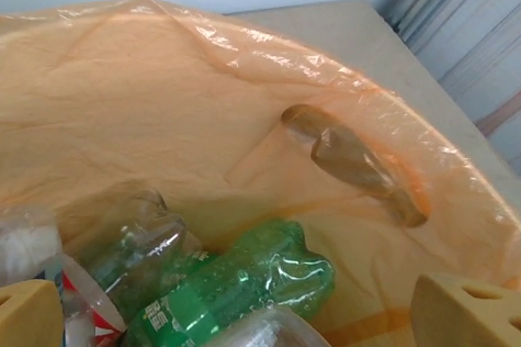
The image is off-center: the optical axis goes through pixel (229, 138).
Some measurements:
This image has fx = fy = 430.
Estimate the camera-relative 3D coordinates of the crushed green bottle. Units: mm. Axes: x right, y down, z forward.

(5, 85, 224)

